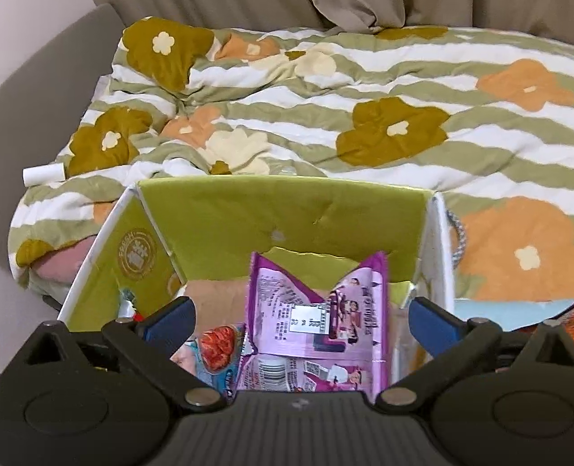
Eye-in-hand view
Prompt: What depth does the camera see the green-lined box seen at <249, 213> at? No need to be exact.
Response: 0.27 m

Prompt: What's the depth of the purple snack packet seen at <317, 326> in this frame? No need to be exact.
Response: 0.20 m

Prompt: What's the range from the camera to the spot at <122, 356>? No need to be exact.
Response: 0.07 m

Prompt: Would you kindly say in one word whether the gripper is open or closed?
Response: Open.

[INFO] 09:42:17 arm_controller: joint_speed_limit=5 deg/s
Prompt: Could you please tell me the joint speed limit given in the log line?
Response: 5 deg/s

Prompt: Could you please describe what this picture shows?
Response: A black gripper with blue-tipped fingers is held over an open box with a yellow-green interior that contains packets, resting on a floral and striped cloth.

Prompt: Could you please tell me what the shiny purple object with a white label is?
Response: It is a crinkly plastic packet.

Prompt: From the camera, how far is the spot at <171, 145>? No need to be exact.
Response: 0.76 m

